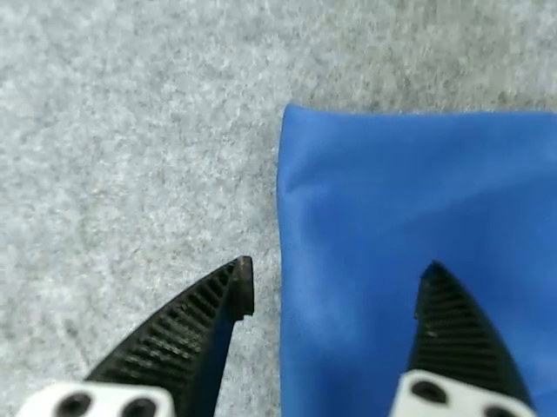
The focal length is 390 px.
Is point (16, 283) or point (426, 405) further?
point (16, 283)

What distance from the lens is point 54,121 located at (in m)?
0.13

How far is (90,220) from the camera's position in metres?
0.14

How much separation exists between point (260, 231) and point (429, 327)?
0.07 metres

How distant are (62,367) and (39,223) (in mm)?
56

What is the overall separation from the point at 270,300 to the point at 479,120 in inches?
3.63

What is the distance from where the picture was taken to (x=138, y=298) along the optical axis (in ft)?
0.48

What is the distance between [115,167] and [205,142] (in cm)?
3.2

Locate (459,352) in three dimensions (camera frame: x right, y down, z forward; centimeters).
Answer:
(4.1, 3.2, 8.6)

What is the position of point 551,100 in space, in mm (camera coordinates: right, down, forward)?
(96, -36, 135)

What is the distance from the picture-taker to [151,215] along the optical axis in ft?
0.46

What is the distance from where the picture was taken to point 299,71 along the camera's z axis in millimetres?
131

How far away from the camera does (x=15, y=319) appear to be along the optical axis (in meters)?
0.14

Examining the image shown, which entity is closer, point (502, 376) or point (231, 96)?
point (502, 376)

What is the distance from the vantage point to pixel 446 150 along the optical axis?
0.405 ft

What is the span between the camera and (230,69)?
0.426ft

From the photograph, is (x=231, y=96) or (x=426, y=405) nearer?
(x=426, y=405)

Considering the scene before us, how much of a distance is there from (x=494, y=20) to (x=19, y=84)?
0.510 ft

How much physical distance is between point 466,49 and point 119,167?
0.400 ft

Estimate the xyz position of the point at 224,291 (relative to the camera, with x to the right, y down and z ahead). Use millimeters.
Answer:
(-12, 24, 110)

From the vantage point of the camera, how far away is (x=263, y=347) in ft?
0.49
